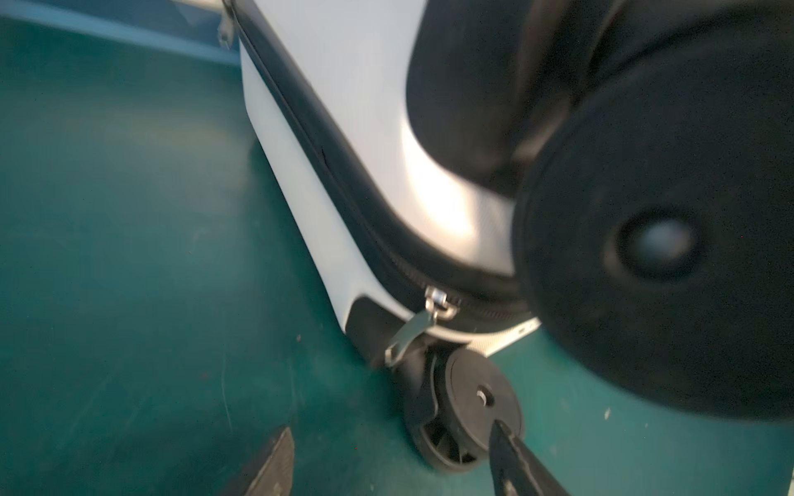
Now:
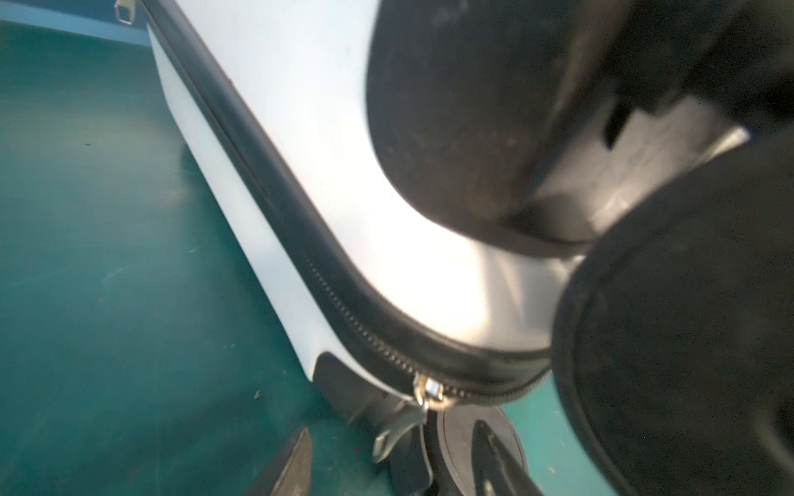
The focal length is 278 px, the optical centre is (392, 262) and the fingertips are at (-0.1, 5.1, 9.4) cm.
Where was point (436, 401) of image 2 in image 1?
[441, 309]
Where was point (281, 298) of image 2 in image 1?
[325, 261]
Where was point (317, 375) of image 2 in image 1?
[350, 320]
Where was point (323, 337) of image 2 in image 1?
[360, 279]
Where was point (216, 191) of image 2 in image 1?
[278, 177]
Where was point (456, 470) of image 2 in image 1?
[458, 406]
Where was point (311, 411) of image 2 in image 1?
[341, 360]
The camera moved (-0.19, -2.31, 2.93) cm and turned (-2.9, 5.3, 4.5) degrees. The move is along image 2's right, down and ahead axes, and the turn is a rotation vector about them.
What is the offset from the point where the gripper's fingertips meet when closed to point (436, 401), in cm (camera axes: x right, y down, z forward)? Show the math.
Match in image 1: (441, 309)
Lens distortion: small
With the camera's turn undone = (441, 309) rotated by (2.9, -5.3, -4.5) degrees = (418, 291)
Shift in y = 291 − 401 = -110 px
Pixels from centre = 291 − 262 = 29 px
Depth = (focal length × move down − pixels from centre × move ahead) ÷ shift = (278 × (-2.31) − 29 × 2.93) ÷ (-110) = (-642.18 − 84.97) ÷ (-110) = -727.15 ÷ (-110) = 6.6 cm
Right of the camera ≈ 1.0 cm
Down from the camera ≈ 3.1 cm
Offset = (right, down, depth) − fingertips = (1.0, 3.1, 6.6) − (-0.1, 5.1, 9.4) = (1.1, -2.0, -2.8) cm
Would closing now pinch that exact spot? no
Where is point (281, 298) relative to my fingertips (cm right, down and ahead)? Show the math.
Match in image 1: (325, 261)
Lens distortion: small, but non-square pixels can throw off triangulation
Estimated depth ≈ 14.5 cm
Right of the camera ≈ -5.8 cm
Down from the camera ≈ 1.7 cm
Offset = (right, down, depth) − fingertips = (-5.8, 1.7, 14.5) − (-0.1, 5.1, 9.4) = (-5.7, -3.4, 5.1) cm
Would closing now pinch that exact spot? no
